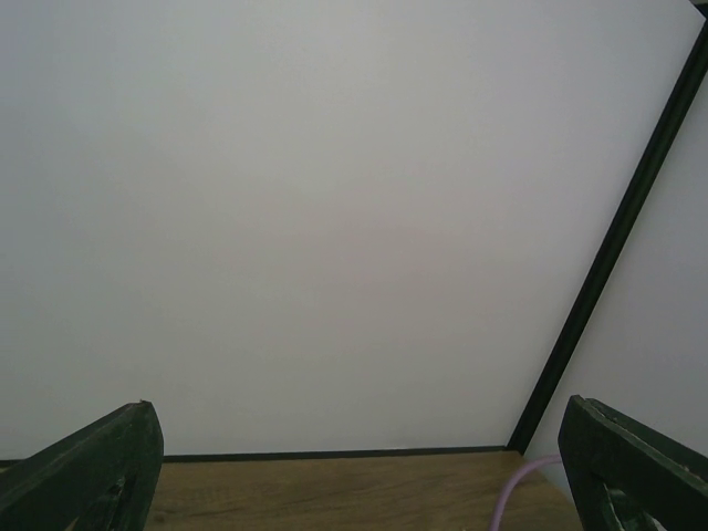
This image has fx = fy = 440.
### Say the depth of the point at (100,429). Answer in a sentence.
The distance between the lens and the point at (100,429) is 7.6 cm.

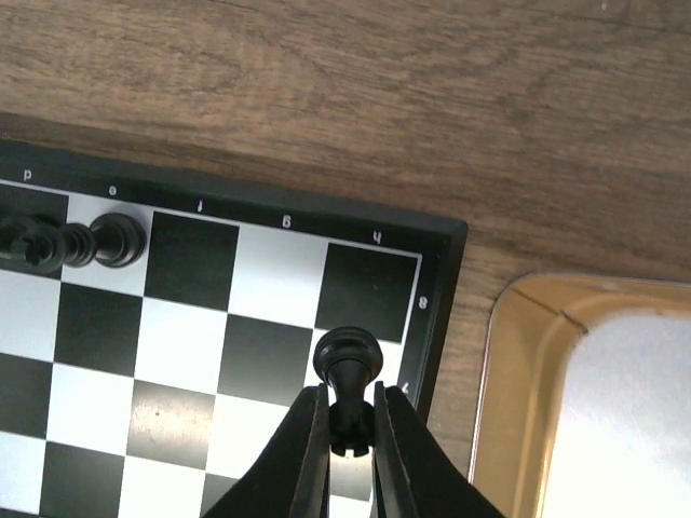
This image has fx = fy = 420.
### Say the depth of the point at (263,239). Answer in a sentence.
The distance between the lens and the point at (263,239) is 14.8 cm.

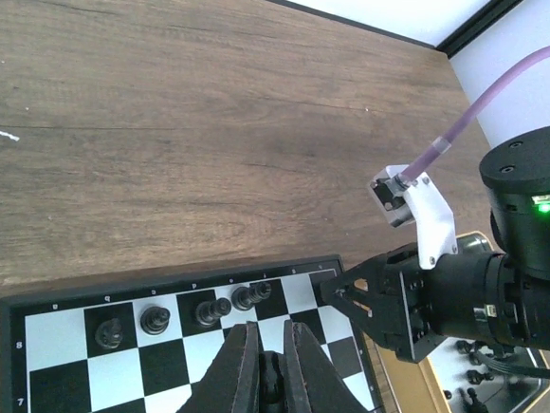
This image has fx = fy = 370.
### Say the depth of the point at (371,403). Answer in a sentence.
The distance between the lens and the point at (371,403) is 32.6 cm.

